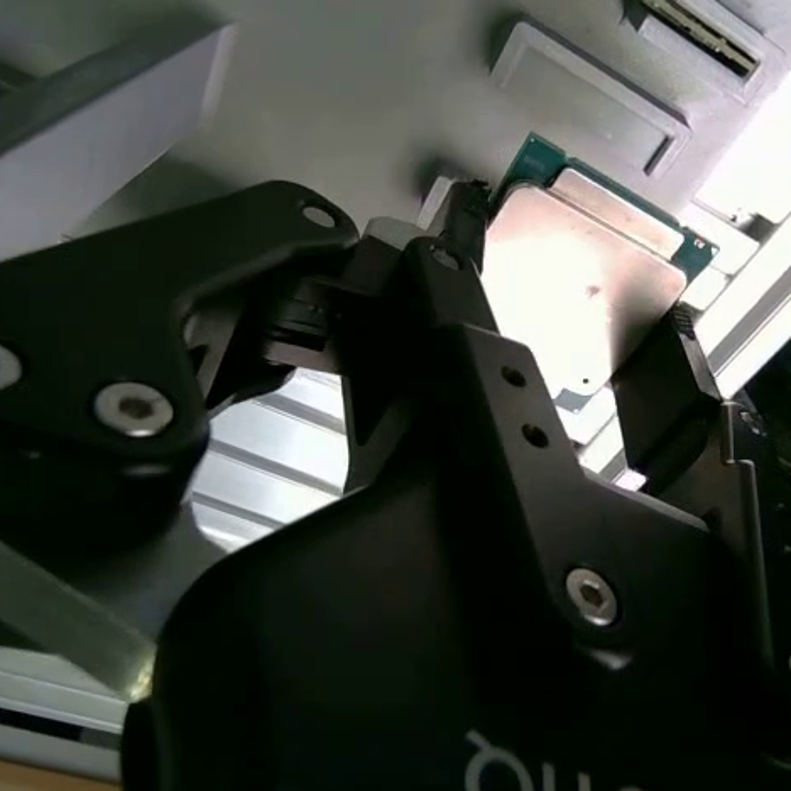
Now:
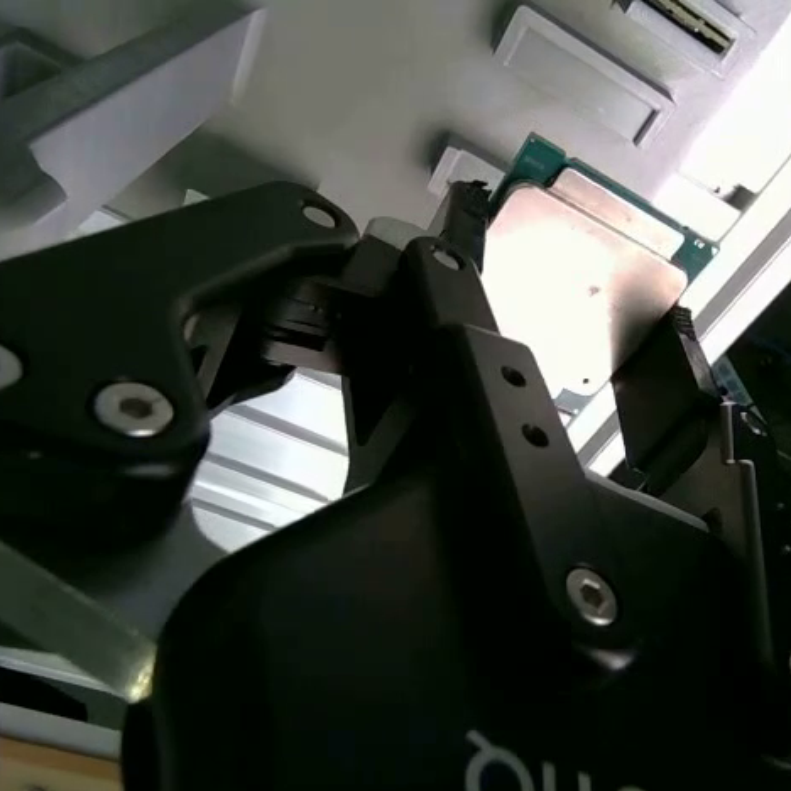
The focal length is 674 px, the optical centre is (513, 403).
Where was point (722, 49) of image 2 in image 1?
[746, 72]
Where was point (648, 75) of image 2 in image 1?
[661, 98]
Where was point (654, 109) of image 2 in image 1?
[668, 135]
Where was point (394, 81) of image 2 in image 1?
[381, 104]
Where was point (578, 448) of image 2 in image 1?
hidden
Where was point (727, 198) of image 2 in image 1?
[745, 228]
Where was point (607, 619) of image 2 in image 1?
on the gripper
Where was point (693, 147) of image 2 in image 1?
[709, 175]
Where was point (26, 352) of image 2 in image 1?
on the gripper
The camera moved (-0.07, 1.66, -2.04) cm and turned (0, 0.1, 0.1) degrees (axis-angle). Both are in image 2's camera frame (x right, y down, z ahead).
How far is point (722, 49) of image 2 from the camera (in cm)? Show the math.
Same point in image 1: (746, 72)
Lens distortion: small
Corrected for the turn = (746, 72) rotated by (0, -0.1, -0.1) degrees = (744, 72)
Disparity in y = 72 - 49 = 23 px
Pixels from centre = 72 - 403 = -331 px
Depth = (focal length * move down - pixels from centre * move ahead) / disparity = (674 * 1.66 - (-331) * (-2.04)) / 23 = (1118.84 - 675.24) / 23 = 443.6 / 23 = 19.3 cm
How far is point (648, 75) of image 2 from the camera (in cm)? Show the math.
Same point in image 1: (661, 98)
Lens distortion: small
Corrected for the turn = (661, 98) rotated by (0, -0.1, -0.1) degrees = (659, 98)
Disparity in y = 98 - 75 = 23 px
Pixels from centre = 98 - 403 = -305 px
Depth = (focal length * move down - pixels from centre * move ahead) / disparity = (674 * 1.66 - (-305) * (-2.04)) / 23 = (1118.84 - 622.2) / 23 = 496.64 / 23 = 21.6 cm
